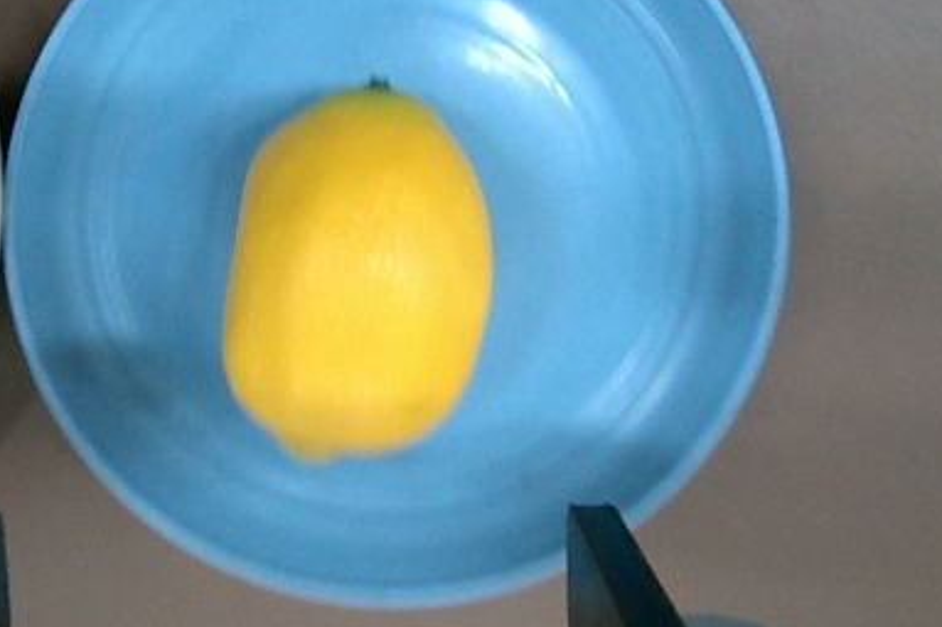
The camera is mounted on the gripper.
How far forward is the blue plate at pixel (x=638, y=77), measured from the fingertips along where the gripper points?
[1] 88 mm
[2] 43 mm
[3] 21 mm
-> [1] 88 mm
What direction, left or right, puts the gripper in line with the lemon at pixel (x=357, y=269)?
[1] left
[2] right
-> [2] right
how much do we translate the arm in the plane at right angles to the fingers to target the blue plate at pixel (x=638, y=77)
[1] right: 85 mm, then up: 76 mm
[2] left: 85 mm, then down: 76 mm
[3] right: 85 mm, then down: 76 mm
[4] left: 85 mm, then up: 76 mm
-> [1] right: 85 mm, then up: 76 mm
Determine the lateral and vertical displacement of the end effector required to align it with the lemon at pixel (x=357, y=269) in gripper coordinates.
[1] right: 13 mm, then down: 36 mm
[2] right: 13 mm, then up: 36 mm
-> [2] right: 13 mm, then up: 36 mm
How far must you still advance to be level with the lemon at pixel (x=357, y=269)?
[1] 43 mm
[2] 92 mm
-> [1] 43 mm
